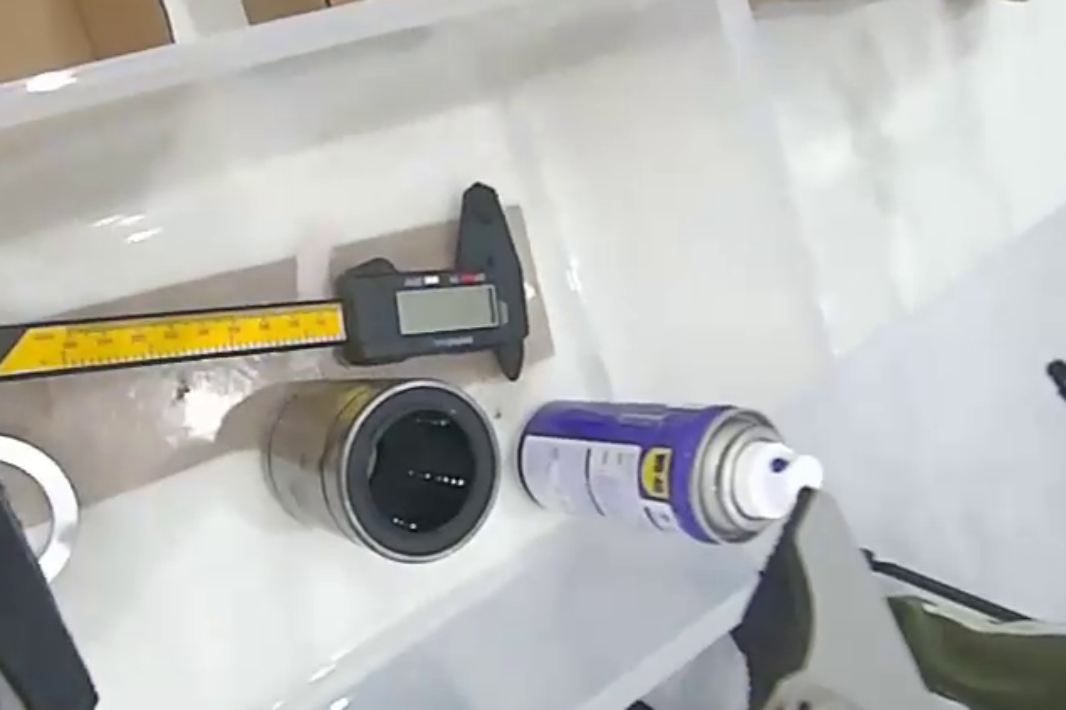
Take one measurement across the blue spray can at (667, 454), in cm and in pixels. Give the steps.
Real size: about 4.0 cm
Edges: (666, 533), (669, 407)
Apparent size = sqrt((669 - 666)^2 + (533 - 407)^2) = 126 px
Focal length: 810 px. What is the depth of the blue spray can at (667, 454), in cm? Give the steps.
Depth = focal length * real size / apparent size = 810 * 4.0 / 126 = 25.7 cm
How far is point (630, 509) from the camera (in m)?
0.267
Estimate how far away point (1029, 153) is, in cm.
49.5
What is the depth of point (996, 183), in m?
0.476
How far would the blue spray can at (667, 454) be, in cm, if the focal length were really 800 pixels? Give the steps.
Depth = focal length * real size / apparent size = 800 * 4.0 / 126 = 25.4 cm
